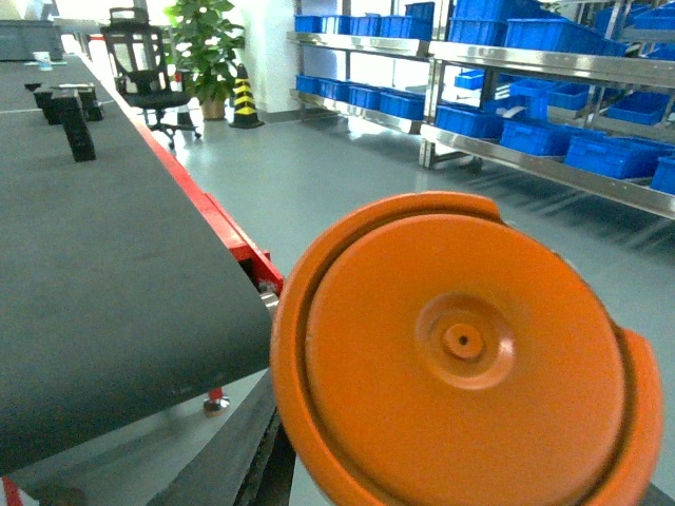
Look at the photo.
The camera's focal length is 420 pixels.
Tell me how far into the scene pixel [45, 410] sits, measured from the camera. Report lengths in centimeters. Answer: It's about 37.3 centimeters away.
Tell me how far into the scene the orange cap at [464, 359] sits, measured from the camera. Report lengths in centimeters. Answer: Around 6.6 centimeters.
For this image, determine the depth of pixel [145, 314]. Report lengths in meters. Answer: It's about 0.460 meters away.
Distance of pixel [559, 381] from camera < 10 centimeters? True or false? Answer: True.
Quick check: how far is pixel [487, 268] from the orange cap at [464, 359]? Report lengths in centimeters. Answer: ~1.5 centimeters
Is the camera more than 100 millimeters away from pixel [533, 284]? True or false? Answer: False.
